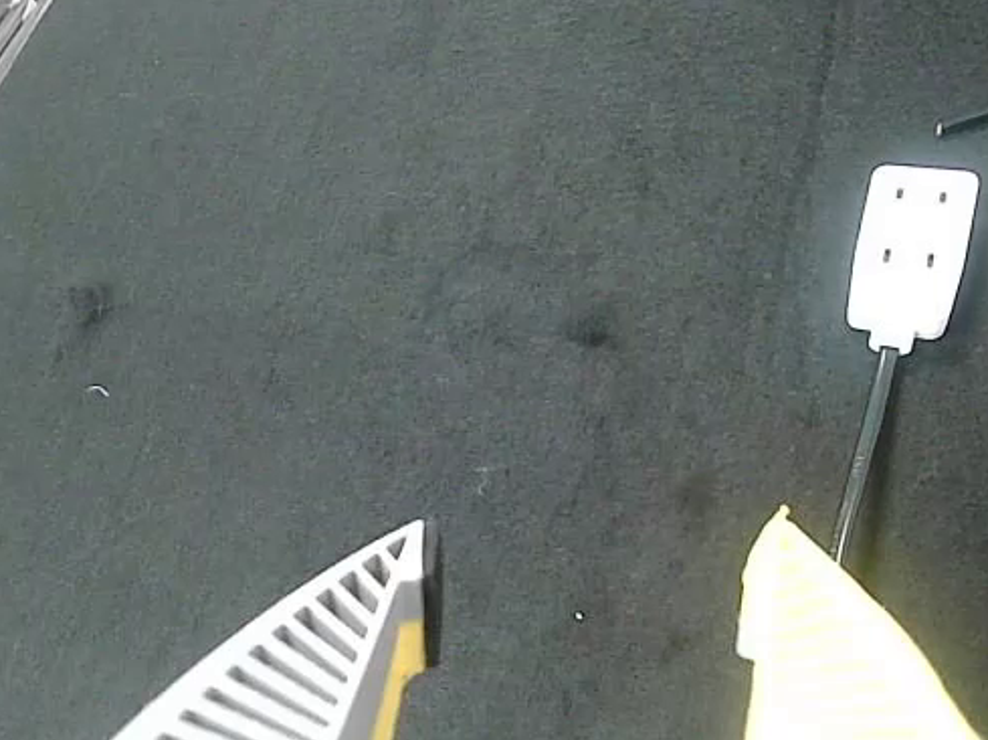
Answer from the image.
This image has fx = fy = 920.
| the white outlet socket range from camera | 26.9 centimetres |
| the white outlet socket actual length | 5.6 centimetres |
